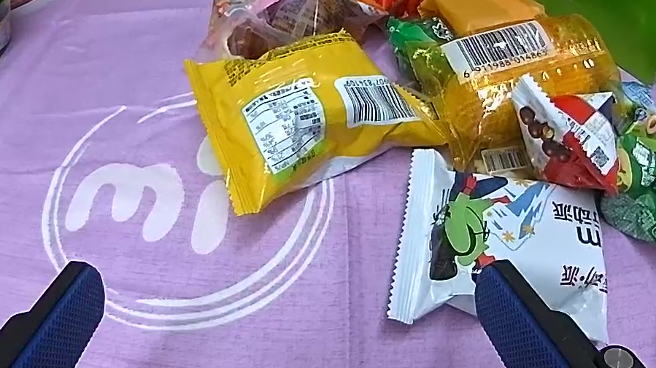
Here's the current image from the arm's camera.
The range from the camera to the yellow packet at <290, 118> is 185 mm.
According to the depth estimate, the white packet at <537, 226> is 149 mm from the camera.
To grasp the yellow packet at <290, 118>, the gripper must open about 86 mm.
